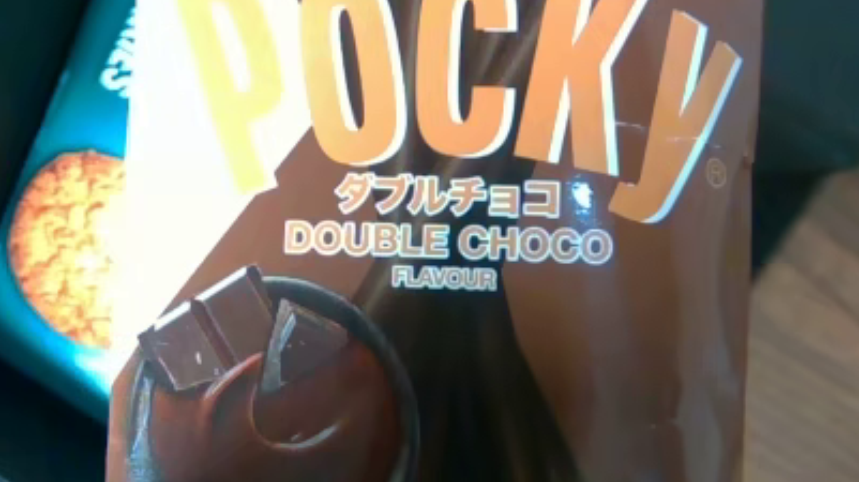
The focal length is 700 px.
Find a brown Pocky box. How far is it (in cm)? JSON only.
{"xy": [433, 266], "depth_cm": 7.9}
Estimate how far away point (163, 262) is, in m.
0.080
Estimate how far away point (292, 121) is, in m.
0.080
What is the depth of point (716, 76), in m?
0.080
